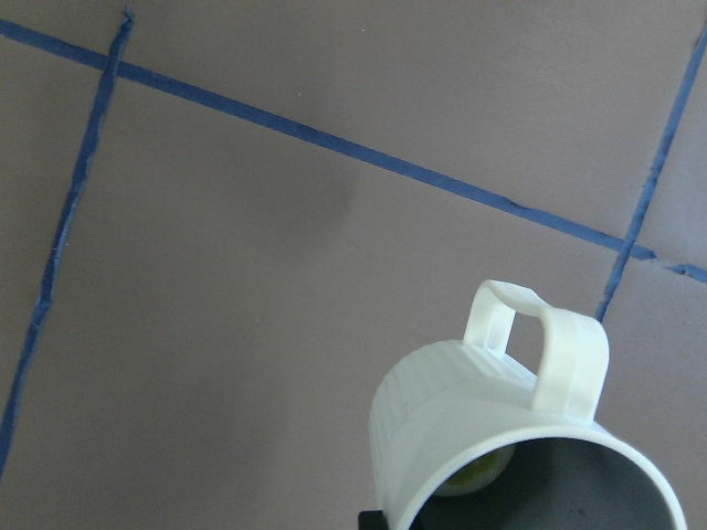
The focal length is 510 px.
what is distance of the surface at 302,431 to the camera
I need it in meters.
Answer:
Approximately 0.388 meters.
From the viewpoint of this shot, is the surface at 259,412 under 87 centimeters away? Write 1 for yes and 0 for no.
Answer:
1
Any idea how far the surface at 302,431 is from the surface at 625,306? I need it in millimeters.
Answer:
278 millimeters
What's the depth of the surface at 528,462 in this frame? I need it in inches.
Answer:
7.7 inches or so.
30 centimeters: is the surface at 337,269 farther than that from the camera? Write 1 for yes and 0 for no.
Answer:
1
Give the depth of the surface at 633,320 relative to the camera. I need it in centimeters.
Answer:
Maybe 42.2 centimeters.
